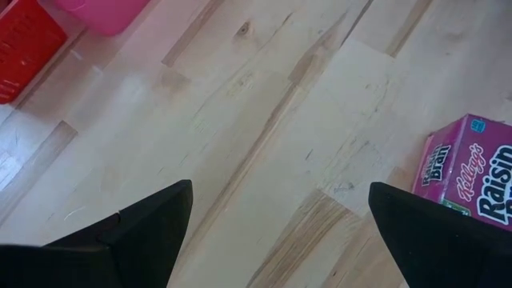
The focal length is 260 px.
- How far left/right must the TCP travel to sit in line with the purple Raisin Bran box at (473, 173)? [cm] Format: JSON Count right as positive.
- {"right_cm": 11.9}
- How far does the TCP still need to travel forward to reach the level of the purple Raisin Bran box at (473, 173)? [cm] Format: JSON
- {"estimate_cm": 4.3}
